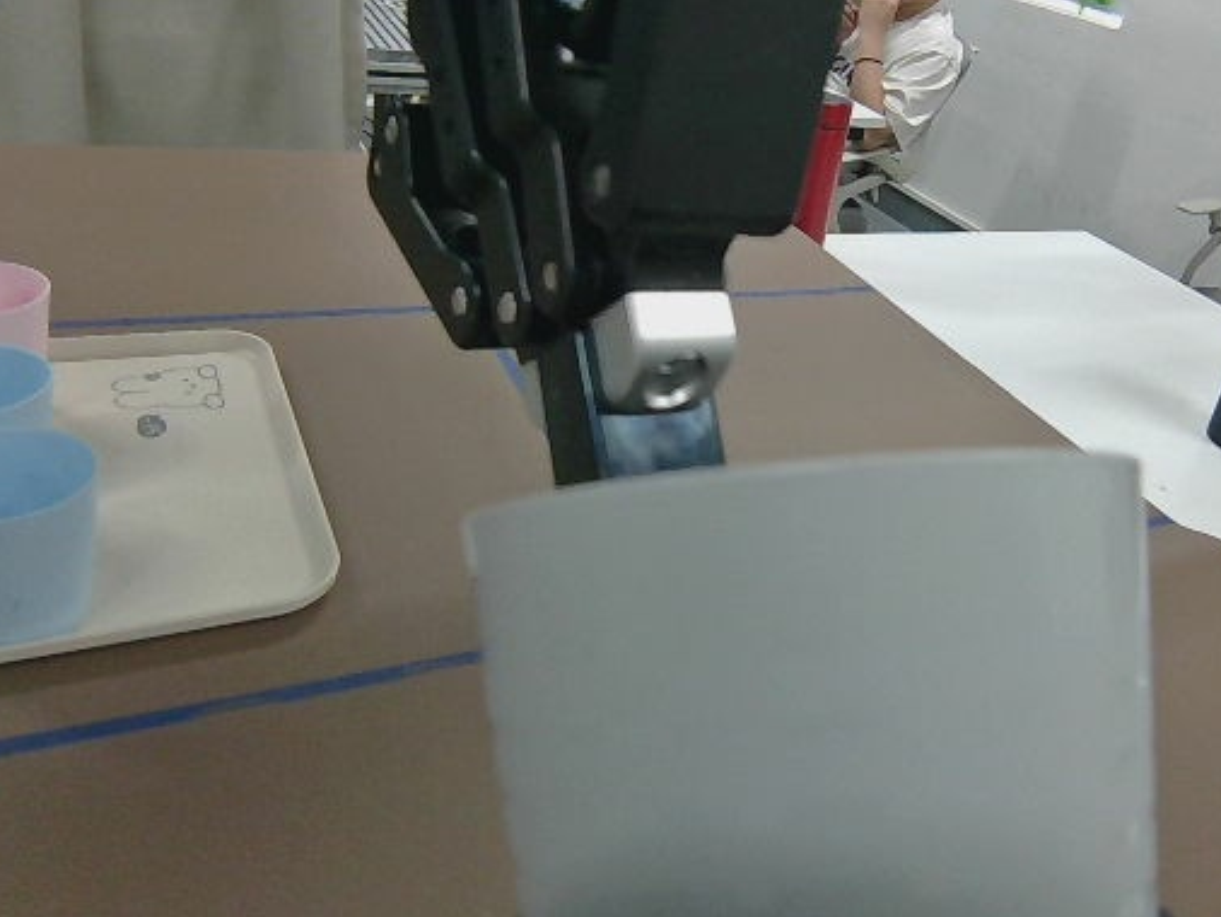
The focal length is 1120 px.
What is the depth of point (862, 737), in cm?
11.6
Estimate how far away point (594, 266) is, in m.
0.173
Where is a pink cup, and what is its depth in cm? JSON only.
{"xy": [10, 293], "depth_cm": 65.7}
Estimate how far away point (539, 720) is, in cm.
12.7
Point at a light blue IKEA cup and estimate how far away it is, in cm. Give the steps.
Pixel: (37, 474)
Edges: (36, 430), (36, 638)
Span in pixels = 638 - 430 = 208 px
True span ≈ 9.7 cm
Depth = focal length · true span / span in pixels = 1120 · 9.7 / 208 = 52.2 cm
